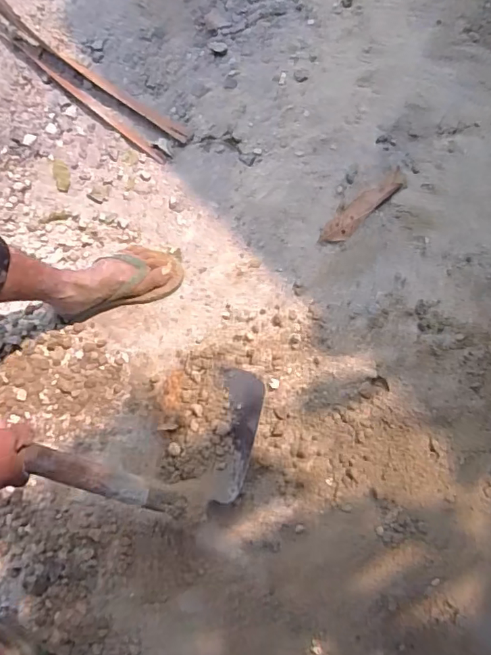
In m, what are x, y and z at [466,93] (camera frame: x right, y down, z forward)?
(0.479, -0.507, 0.990)

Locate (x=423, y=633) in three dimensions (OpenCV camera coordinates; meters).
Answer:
(0.300, 0.506, 0.848)

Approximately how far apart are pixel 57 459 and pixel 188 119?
75.4 cm

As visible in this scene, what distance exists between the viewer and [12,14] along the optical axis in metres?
1.10

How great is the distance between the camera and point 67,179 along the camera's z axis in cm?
107.9

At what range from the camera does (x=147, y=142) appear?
1.07m

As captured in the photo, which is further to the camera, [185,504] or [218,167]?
[218,167]

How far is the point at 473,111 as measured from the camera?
38.25 inches

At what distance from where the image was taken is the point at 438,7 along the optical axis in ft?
3.45

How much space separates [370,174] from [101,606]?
96.5 cm

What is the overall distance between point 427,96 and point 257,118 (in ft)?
1.22

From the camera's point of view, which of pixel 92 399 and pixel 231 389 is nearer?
pixel 231 389

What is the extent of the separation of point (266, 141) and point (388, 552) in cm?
83.5

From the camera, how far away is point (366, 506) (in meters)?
0.88

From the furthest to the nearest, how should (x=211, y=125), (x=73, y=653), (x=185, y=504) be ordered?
(x=211, y=125) → (x=73, y=653) → (x=185, y=504)

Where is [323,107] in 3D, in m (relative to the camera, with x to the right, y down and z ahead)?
(0.173, -0.482, 1.026)

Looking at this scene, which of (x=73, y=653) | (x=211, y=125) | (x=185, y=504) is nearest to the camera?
(x=185, y=504)

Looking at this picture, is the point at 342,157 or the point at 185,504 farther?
the point at 342,157

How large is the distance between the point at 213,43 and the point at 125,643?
4.009ft

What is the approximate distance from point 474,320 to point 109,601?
33.02 inches

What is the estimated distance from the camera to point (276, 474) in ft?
3.04

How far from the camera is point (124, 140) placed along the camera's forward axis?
1075 millimetres

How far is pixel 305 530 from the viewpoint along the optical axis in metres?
0.91
